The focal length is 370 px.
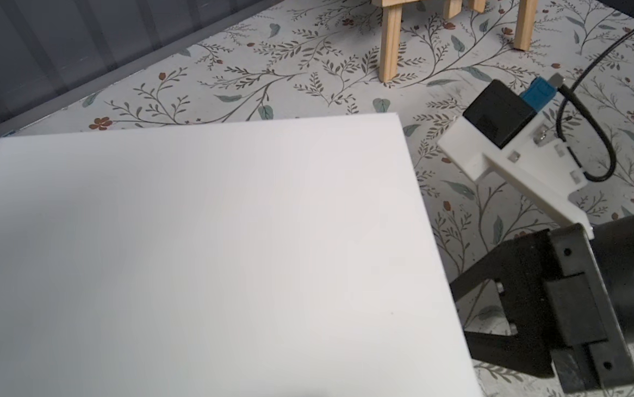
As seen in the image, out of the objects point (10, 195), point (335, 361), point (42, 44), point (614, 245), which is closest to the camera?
point (335, 361)

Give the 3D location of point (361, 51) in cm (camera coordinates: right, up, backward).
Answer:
(5.2, 15.5, -43.6)

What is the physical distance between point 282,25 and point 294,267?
398 mm

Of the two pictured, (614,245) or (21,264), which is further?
(614,245)

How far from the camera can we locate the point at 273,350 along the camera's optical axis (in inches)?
4.23

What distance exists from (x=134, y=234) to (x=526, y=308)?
0.176 m

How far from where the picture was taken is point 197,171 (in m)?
0.144

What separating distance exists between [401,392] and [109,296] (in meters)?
0.094

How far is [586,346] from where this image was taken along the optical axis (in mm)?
143

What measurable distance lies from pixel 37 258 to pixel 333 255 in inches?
3.82

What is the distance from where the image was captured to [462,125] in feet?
0.675

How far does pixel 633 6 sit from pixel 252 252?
2.256 ft

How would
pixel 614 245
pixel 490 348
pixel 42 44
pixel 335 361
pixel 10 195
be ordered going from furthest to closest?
pixel 42 44 > pixel 490 348 > pixel 614 245 > pixel 10 195 > pixel 335 361

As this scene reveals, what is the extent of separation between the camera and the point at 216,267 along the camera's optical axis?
0.401 feet

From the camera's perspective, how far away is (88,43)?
402 mm

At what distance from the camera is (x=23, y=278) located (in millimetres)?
117

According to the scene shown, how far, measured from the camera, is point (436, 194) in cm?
32.6

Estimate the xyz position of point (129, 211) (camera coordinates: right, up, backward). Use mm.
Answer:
(-67, -5, -133)

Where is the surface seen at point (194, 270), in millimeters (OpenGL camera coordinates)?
(-40, -23, -121)

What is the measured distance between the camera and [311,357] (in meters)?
0.107

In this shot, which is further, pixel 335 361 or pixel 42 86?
pixel 42 86

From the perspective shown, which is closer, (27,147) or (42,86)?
(27,147)

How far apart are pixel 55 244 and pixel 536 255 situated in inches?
7.89
